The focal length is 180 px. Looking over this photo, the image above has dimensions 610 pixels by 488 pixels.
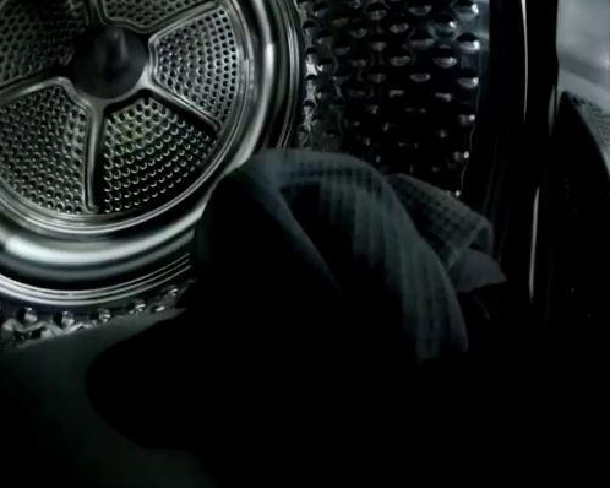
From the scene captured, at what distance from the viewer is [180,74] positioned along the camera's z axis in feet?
0.562

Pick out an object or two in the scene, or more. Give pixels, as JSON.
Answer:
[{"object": "dark checked cloth", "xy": [364, 251]}]

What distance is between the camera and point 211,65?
0.192 meters

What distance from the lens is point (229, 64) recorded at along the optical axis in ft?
0.689

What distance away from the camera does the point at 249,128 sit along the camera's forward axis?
29.6 centimetres

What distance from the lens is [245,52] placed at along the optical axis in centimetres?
21.1
